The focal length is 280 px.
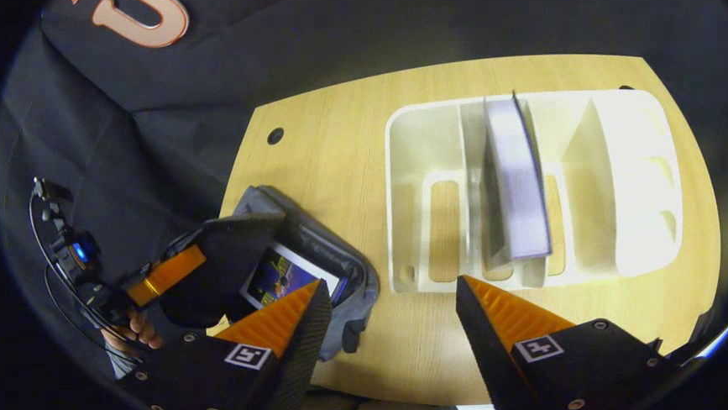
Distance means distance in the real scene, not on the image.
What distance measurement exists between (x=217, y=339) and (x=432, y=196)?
39.3 cm

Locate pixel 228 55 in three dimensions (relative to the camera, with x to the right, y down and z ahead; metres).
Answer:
(-0.308, -0.356, 0.452)

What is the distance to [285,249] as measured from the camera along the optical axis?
478 mm

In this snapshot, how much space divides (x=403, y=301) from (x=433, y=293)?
0.165 feet

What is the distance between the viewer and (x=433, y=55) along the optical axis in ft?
1.56

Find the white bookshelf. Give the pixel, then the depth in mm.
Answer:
[608,177], 192 mm

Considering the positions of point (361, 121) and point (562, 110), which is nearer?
point (562, 110)

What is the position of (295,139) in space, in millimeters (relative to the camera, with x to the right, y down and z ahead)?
(-168, -176, 625)

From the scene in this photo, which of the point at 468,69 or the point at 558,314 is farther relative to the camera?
the point at 468,69

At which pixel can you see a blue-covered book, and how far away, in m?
(280, 274), 0.467 m

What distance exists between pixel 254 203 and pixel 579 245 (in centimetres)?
59.4

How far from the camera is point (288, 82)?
1.956ft

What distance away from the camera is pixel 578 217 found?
11.51 inches

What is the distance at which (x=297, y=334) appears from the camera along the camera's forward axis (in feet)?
0.32

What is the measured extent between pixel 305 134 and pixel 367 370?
579 millimetres

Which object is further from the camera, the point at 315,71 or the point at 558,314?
the point at 315,71

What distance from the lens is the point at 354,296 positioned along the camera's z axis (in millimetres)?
400

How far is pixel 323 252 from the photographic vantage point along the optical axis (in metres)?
0.46

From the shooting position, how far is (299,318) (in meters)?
0.11

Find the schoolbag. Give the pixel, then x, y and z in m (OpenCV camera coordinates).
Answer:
(339, 278), at (-0.040, 0.135, 0.421)
